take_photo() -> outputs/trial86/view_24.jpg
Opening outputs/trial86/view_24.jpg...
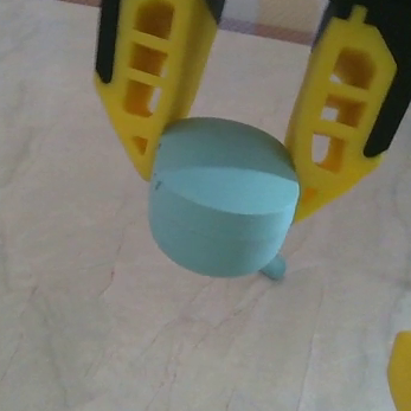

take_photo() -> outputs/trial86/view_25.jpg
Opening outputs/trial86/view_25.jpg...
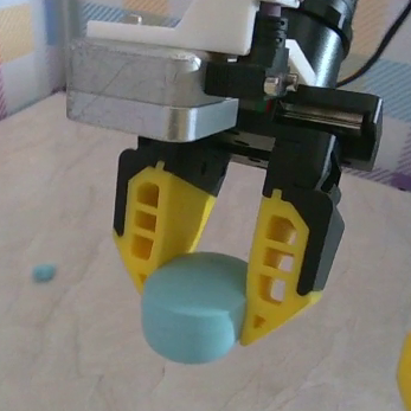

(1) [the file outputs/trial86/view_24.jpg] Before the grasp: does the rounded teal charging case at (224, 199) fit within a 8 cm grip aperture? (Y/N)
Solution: Y
